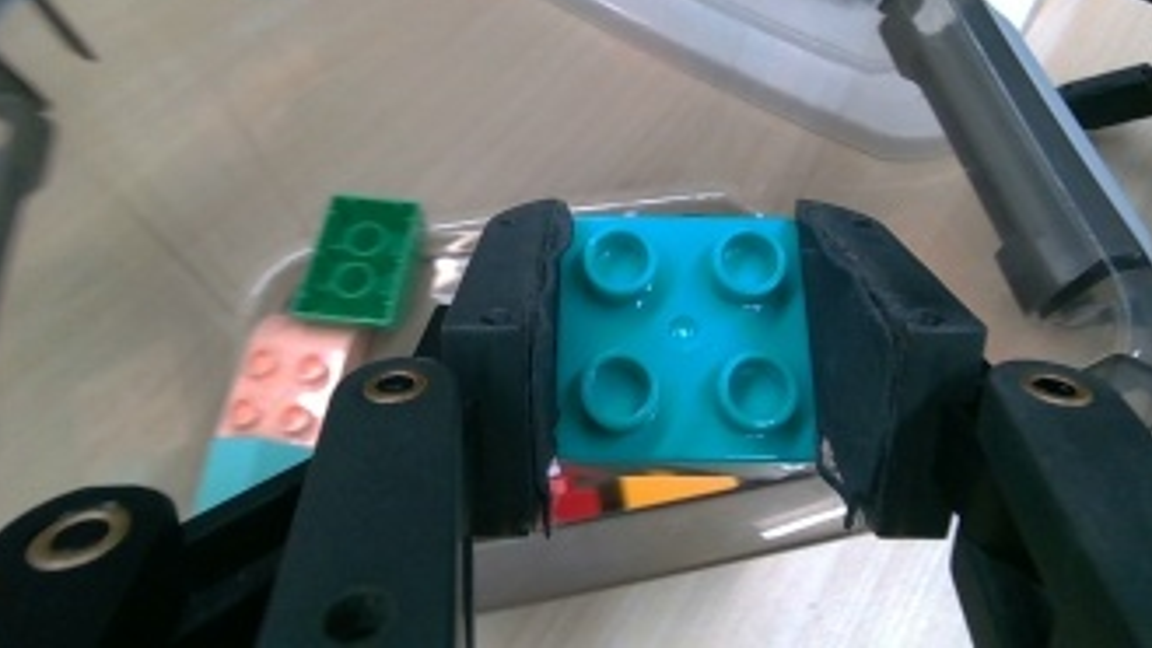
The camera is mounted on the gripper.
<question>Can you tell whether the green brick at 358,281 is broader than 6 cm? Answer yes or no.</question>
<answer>no</answer>
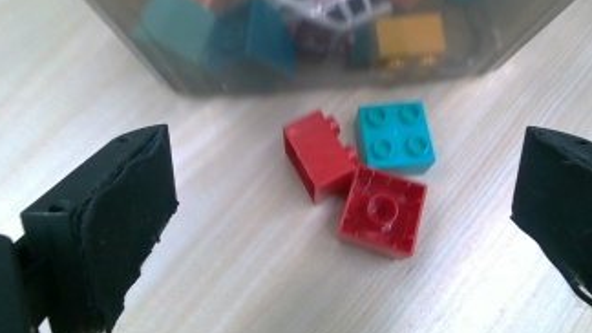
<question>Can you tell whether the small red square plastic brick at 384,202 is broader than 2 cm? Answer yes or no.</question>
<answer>yes</answer>
